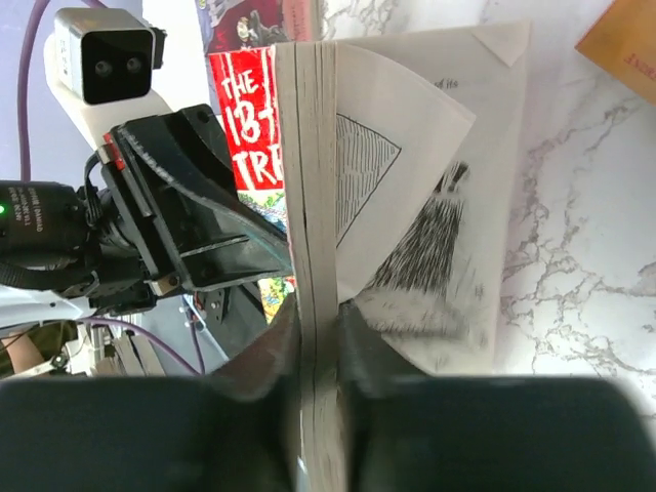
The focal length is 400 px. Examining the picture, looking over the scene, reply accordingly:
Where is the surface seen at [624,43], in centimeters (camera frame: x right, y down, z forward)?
(12.8, -8.7, 17.0)

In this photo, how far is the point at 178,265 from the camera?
0.226 m

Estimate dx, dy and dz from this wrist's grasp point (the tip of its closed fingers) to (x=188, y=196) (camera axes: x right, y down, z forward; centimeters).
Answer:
(-7.5, -4.9, 7.3)

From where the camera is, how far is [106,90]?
0.730 feet

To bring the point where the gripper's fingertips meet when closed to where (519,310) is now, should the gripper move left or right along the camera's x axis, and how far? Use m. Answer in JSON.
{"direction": "right", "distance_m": 0.113}

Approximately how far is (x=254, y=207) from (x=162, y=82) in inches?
19.47

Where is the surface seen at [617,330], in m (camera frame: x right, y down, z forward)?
(0.142, 0.041, 0.193)

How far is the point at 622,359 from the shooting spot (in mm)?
193

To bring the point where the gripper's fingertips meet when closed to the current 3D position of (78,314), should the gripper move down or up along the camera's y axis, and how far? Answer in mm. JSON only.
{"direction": "down", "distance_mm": 55}

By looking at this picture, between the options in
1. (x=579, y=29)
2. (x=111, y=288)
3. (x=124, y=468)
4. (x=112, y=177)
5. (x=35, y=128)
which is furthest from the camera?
(x=35, y=128)

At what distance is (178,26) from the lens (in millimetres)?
520

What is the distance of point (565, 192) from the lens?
0.202 m

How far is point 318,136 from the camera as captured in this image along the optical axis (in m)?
0.104

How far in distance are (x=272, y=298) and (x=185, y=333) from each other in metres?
0.498

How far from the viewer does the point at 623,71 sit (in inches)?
6.73

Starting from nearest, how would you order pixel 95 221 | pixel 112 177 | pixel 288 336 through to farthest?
pixel 288 336 → pixel 112 177 → pixel 95 221

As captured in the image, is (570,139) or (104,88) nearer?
(570,139)

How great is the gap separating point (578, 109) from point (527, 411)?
207 millimetres

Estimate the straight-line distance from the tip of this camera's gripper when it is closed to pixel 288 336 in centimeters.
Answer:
5.0

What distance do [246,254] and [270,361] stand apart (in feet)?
0.442

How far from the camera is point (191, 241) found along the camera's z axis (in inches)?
8.95

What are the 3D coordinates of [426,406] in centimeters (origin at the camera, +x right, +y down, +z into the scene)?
(0.8, 1.3, 3.3)

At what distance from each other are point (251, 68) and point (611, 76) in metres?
0.161

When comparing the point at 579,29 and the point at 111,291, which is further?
the point at 111,291

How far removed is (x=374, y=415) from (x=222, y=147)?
0.217m

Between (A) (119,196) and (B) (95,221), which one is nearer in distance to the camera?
(A) (119,196)

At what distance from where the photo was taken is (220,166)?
22.9cm
